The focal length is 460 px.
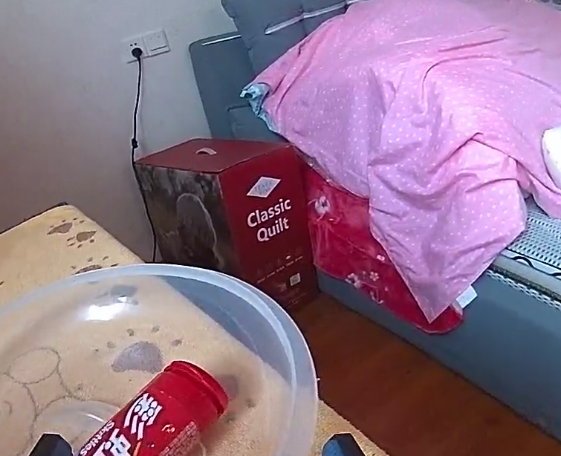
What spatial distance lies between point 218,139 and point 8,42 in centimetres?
84.4

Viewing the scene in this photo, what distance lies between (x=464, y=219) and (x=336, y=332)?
564mm

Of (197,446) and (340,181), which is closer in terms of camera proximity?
(197,446)

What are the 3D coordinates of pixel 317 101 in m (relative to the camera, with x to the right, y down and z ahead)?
(0.113, -0.361, 1.271)

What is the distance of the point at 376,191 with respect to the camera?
1.10m

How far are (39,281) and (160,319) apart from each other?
14.9cm

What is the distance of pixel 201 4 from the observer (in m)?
1.61

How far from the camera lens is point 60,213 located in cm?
49.6

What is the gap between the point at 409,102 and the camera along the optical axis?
3.247 feet

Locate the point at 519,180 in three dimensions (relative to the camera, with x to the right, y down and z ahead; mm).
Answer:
(517, -123, 897)

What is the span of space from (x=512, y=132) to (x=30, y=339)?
38.48 inches

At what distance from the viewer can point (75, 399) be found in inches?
8.37

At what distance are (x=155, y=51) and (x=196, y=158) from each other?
0.52m

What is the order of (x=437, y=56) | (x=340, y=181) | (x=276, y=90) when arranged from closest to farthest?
(x=437, y=56) → (x=340, y=181) → (x=276, y=90)

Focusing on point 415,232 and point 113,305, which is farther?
point 415,232

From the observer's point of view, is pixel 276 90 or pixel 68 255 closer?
pixel 68 255

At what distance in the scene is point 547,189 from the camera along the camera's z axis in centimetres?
92.7

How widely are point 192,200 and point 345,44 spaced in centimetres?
68.9

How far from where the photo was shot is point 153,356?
0.786 ft

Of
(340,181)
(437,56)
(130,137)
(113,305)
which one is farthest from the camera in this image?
(130,137)

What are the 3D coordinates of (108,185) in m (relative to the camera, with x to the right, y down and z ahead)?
(-0.598, -0.166, 1.546)

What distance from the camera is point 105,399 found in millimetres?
210

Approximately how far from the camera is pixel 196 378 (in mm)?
177
